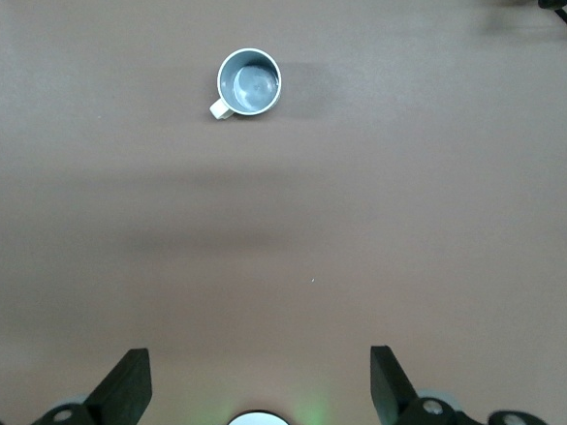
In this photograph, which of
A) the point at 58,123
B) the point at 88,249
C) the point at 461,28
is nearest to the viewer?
the point at 461,28

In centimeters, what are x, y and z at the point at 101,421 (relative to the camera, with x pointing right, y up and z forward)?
(-5.5, -6.4, 11.3)

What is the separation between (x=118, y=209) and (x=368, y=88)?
0.451 metres

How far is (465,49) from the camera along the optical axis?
0.547m

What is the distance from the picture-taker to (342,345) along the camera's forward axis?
0.678 meters

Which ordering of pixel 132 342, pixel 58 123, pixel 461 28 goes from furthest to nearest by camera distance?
pixel 132 342 > pixel 58 123 > pixel 461 28

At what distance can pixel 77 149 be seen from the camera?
612mm

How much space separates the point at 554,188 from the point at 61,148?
31.46 inches

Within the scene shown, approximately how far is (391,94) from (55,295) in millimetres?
676

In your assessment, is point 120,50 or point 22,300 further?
point 22,300

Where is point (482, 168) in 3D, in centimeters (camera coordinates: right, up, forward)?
(31.4, 6.9, 58.8)

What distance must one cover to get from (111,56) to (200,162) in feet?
0.674

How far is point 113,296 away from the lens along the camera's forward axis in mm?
675

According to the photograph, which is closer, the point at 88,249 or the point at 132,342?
the point at 88,249

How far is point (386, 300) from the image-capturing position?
652 millimetres

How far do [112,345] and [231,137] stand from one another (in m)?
0.451

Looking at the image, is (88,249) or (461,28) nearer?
(461,28)

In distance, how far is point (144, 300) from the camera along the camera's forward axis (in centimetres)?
67.4

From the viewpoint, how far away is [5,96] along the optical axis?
0.595 metres

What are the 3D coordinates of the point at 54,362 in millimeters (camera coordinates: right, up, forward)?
(-441, -290, 717)

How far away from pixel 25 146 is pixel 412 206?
2.101ft

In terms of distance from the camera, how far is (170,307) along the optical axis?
26.58 inches

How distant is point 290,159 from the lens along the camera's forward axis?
1.967ft
